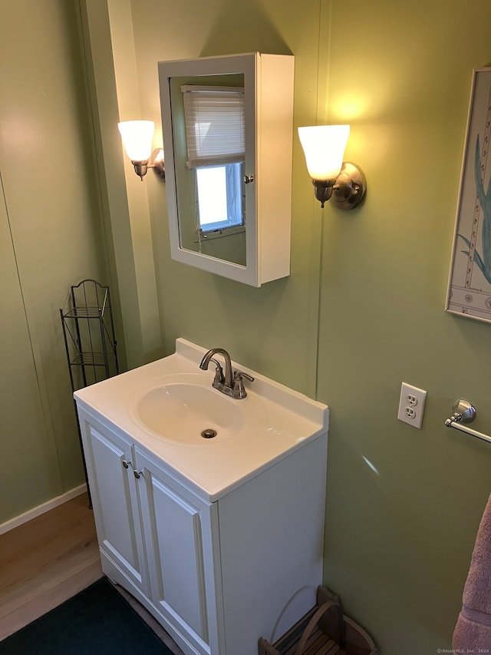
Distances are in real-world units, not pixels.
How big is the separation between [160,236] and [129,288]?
280 mm

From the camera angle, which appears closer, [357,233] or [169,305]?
[357,233]

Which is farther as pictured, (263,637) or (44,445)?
(44,445)

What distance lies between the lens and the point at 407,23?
3.91 ft

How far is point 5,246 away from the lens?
2.11m

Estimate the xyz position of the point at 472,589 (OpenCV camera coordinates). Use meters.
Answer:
(0.50, 0.58, 1.16)

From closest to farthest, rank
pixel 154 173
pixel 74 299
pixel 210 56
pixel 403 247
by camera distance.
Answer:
1. pixel 403 247
2. pixel 210 56
3. pixel 154 173
4. pixel 74 299

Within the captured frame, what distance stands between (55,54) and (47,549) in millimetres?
2088

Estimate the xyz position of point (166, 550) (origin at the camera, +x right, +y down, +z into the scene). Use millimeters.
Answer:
(-257, 728, 1706)

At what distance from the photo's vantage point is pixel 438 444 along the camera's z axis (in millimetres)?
1413

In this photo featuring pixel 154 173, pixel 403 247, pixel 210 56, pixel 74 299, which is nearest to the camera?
pixel 403 247

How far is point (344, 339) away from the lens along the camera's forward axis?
1.56 meters

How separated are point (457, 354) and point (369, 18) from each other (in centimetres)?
84

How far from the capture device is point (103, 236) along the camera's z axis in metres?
2.38

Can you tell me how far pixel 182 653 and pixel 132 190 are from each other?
174 cm

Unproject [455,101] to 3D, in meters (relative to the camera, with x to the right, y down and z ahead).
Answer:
(0.46, -0.50, 1.15)

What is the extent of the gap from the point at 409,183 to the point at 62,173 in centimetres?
151

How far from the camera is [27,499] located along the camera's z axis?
8.10ft

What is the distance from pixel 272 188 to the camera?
1.50m

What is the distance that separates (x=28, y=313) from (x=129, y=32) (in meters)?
1.18

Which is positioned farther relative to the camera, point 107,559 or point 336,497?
point 107,559

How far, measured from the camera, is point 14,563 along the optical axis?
2273 millimetres

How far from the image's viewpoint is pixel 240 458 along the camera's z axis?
1.53 metres
